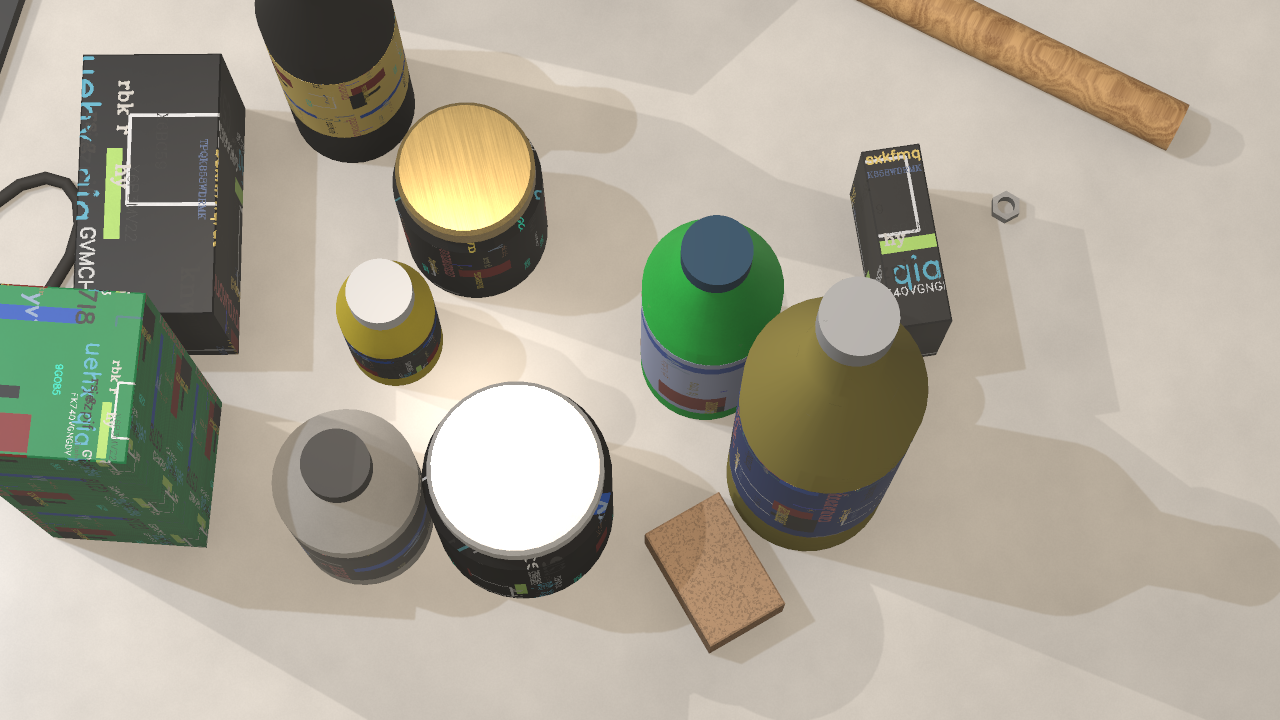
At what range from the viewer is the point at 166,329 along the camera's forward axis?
1111 mm

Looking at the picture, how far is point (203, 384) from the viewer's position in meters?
1.208

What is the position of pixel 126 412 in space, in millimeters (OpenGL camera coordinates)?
(-205, -21, -1051)

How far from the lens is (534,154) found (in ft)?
3.940

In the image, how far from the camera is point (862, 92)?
1.300m

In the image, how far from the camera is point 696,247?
3.556 ft

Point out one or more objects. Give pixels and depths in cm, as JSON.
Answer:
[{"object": "nut", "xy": [1009, 199], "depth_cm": 128.4}]

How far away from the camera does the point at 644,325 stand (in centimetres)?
117.0

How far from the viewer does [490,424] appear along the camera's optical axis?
3.760 feet

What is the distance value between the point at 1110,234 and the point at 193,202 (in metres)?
0.441

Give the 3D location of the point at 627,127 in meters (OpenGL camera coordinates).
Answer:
(-0.006, 0.114, -1.296)

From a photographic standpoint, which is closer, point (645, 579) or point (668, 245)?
point (668, 245)

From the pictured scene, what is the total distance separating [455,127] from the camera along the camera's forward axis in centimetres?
118.4

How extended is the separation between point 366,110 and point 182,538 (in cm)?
21.6

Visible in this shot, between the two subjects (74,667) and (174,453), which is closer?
(174,453)

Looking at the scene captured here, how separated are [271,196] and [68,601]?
0.218m

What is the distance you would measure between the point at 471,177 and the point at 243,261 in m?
0.158
